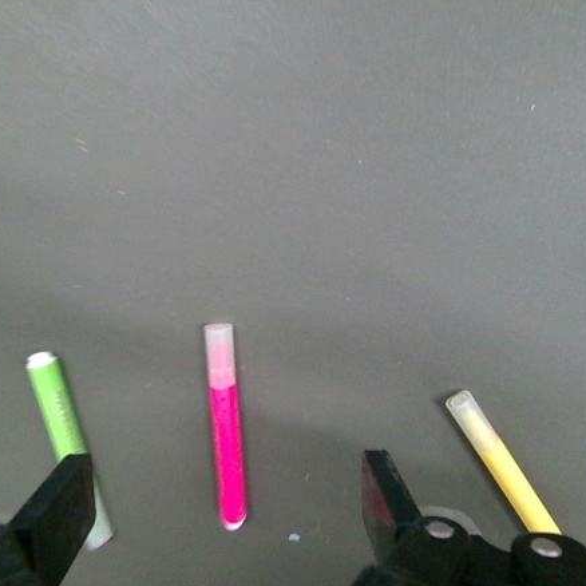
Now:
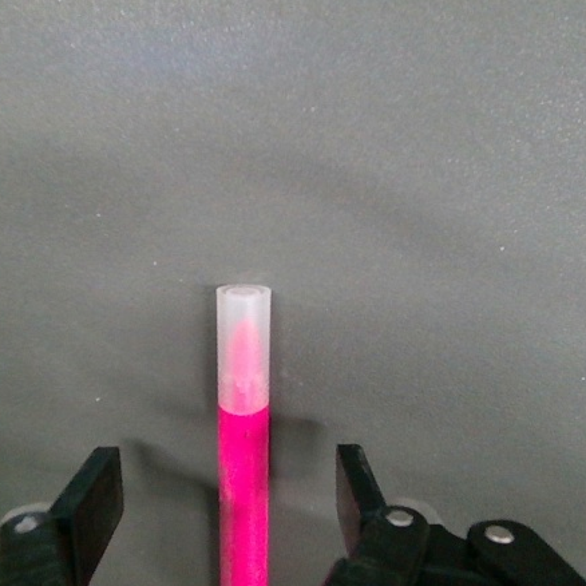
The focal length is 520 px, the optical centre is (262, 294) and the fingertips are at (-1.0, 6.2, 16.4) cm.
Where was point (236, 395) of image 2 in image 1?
[217, 379]
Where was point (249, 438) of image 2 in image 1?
[226, 400]
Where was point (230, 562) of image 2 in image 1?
[223, 488]
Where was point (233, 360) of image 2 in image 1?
[214, 362]
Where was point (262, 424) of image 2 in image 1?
[233, 392]
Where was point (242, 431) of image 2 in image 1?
[222, 396]
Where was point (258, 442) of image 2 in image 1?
[231, 402]
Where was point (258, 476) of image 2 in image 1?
[232, 422]
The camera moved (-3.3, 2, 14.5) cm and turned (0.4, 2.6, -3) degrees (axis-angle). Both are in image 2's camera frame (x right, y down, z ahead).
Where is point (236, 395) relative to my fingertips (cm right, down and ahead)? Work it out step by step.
Match in image 1: (217, 379)
Lens distortion: small
With the camera's turn undone = (217, 379) rotated by (-0.4, -2.6, 3) degrees = (189, 380)
Shift in x = 189 - 236 = -47 px
Pixels from centre = 189 - 262 = -73 px
Depth = (focal length * move right - pixels from centre * move ahead) / shift = (520 * (-3.3) - (-73) * 14.5) / (-47) = (-1716 - (-1058.5)) / (-47) = -657.5 / (-47) = 14.0 cm
Right of the camera = (x - centre x) * depth / focal length = (236 - 262) * 14.0 / 520 = -0.7 cm
Down from the camera = (y - centre y) * depth / focal length = (395 - 294) * 14.0 / 520 = 2.7 cm
From the fingertips = (right, down, depth) - fingertips = (-0.7, 2.7, 14.0) - (-1.0, 6.2, 16.4) = (0.3, -3.5, -2.4) cm
Would the fingertips close on that exact spot? no
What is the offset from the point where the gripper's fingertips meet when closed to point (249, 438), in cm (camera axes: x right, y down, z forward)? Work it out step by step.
Match in image 1: (226, 400)
Lens distortion: small
With the camera's turn undone = (226, 400) rotated by (-0.4, -2.6, 3) degrees = (197, 402)
Shift in x = 197 - 249 = -52 px
Pixels from centre = 197 - 262 = -65 px
Depth = (focal length * move right - pixels from centre * move ahead) / shift = (520 * (-3.3) - (-65) * 14.5) / (-52) = (-1716 - (-942.5)) / (-52) = -773.5 / (-52) = 14.9 cm
Right of the camera = (x - centre x) * depth / focal length = (249 - 262) * 14.9 / 520 = -0.4 cm
Down from the camera = (y - centre y) * depth / focal length = (438 - 294) * 14.9 / 520 = 4.1 cm
From the fingertips = (right, down, depth) - fingertips = (-0.4, 4.1, 14.9) - (-1.0, 6.2, 16.4) = (0.6, -2.1, -1.5) cm
Would the fingertips close on that exact spot? no
